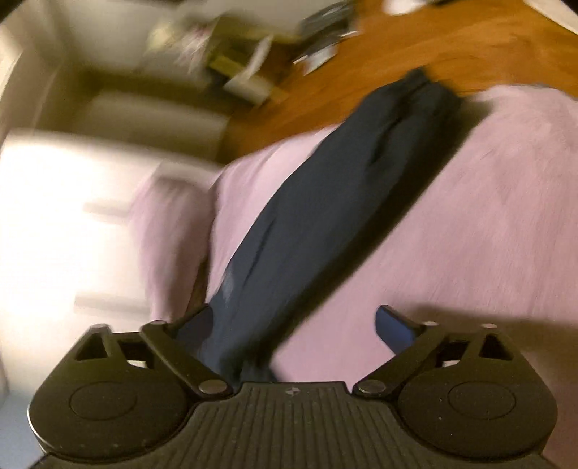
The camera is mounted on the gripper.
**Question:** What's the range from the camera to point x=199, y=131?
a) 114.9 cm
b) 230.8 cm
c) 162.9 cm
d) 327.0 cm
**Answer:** d

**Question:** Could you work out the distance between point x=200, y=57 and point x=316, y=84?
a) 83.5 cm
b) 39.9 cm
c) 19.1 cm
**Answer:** a

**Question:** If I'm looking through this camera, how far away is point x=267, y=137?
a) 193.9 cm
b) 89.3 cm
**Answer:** a

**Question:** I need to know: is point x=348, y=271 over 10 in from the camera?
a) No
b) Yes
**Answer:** a

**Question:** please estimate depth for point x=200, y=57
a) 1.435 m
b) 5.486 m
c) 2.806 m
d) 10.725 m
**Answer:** a

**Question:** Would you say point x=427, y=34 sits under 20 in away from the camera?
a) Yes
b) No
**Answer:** b

